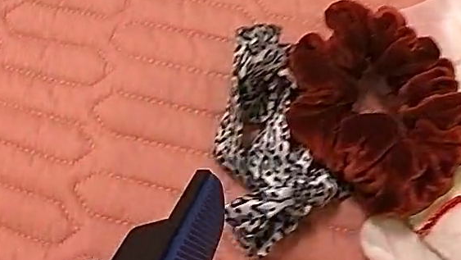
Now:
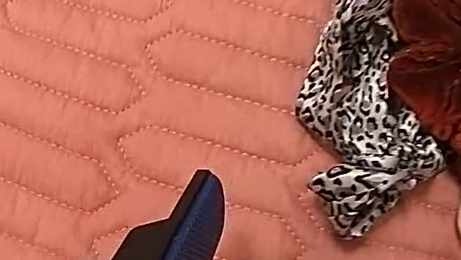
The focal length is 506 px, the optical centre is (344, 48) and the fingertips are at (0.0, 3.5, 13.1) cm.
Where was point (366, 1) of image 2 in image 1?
[261, 58]
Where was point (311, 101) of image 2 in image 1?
[223, 145]
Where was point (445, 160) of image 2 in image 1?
[345, 187]
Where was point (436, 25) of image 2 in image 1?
[322, 73]
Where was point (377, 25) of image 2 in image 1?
[279, 75]
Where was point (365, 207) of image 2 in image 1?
[262, 231]
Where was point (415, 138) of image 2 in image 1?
[308, 171]
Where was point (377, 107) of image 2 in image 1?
[280, 146]
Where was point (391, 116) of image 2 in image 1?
[292, 153]
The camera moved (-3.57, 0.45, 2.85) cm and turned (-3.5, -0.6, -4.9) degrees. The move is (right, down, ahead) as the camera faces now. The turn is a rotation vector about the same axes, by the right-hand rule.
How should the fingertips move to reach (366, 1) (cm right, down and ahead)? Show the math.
Match in image 1: (261, 58)
Lens distortion: small
Corrected for the turn = (261, 58) rotated by (3.5, 0.6, 4.9) degrees = (267, 20)
Shift in x = 267 − 366 = -99 px
Pixels from centre = 267 − 344 = -77 px
Depth = (focal length × move right − pixels from centre × move ahead) ÷ shift = (506 × (-3.57) − (-77) × 2.85) ÷ (-99) = (-1806.42 − (-219.45)) ÷ (-99) = -1586.97 ÷ (-99) = 16.0 cm
Right of the camera = (x − centre x) × depth ÷ focal length = (366 − 344) × 16.0 ÷ 506 = 0.7 cm
Down from the camera = (y − centre y) × depth ÷ focal length = (1 − 48) × 16.0 ÷ 506 = -1.5 cm
Offset = (right, down, depth) − fingertips = (0.7, -1.5, 16.0) − (0.0, 3.5, 13.1) = (0.7, -5.0, 2.9) cm
Between the fingers? no
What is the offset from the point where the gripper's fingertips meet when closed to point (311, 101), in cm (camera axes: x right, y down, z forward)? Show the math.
Match in image 1: (223, 145)
Lens distortion: small
Corrected for the turn = (223, 145) rotated by (3.5, 0.6, 4.9) degrees = (223, 103)
Shift in x = 223 − 311 = -88 px
Pixels from centre = 223 − 344 = -121 px
Depth = (focal length × move right − pixels from centre × move ahead) ÷ shift = (506 × (-3.57) − (-121) × 2.85) ÷ (-88) = (-1806.42 − (-344.85)) ÷ (-88) = -1461.57 ÷ (-88) = 16.6 cm
Right of the camera = (x − centre x) × depth ÷ focal length = (311 − 344) × 16.6 ÷ 506 = -1.1 cm
Down from the camera = (y − centre y) × depth ÷ focal length = (101 − 48) × 16.6 ÷ 506 = 1.7 cm
Offset = (right, down, depth) − fingertips = (-1.1, 1.7, 16.6) − (0.0, 3.5, 13.1) = (-1.1, -1.8, 3.5) cm
Between the fingers? no
